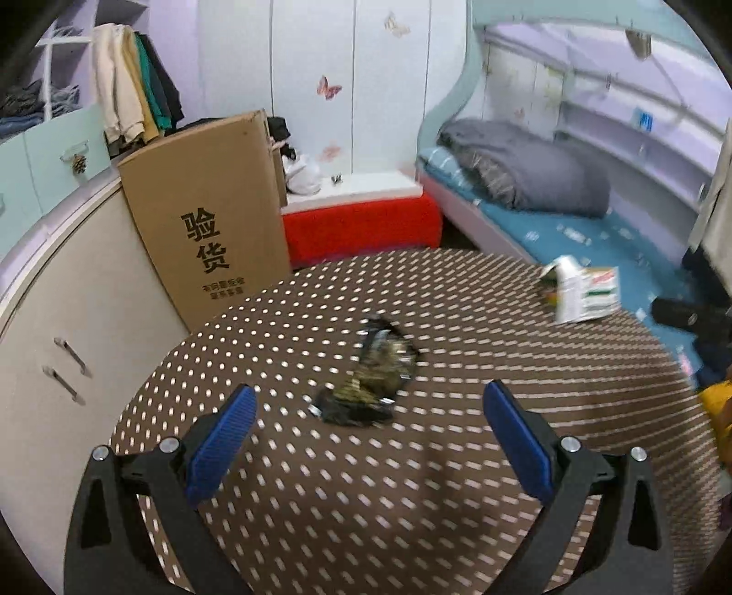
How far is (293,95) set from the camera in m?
1.042

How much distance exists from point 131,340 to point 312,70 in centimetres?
133.8

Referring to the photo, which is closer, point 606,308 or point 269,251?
point 606,308

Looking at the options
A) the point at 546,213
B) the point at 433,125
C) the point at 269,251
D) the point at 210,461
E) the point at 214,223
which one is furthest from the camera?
the point at 433,125

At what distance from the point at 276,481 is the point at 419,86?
1649 millimetres

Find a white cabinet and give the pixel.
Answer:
(60, 330)

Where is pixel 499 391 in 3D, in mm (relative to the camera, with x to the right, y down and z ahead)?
(51, 33, 98)

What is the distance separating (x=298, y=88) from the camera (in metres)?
1.024

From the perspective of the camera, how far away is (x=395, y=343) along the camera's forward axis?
0.593 ft

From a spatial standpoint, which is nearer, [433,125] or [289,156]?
[289,156]

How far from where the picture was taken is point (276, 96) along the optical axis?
40.09 inches

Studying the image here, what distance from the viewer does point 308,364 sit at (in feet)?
0.624

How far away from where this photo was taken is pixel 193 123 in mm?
848

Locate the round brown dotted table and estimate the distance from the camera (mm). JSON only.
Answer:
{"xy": [412, 494], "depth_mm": 127}

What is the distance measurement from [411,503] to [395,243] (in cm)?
132.3

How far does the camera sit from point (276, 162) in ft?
3.296

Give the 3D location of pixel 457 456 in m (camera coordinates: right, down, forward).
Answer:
(0.052, 0.088, 0.142)

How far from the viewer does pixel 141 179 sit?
1.724ft

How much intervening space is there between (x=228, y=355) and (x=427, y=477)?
164 millimetres

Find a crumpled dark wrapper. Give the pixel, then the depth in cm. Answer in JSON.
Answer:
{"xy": [371, 385], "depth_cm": 15.8}
